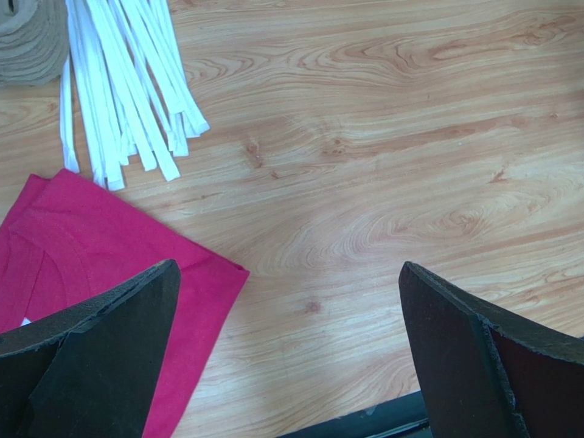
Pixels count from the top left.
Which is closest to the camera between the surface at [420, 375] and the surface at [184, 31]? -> the surface at [420, 375]
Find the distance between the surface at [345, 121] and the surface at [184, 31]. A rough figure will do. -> around 8in
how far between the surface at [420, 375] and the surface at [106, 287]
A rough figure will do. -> around 12in
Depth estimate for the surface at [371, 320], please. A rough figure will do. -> around 16in
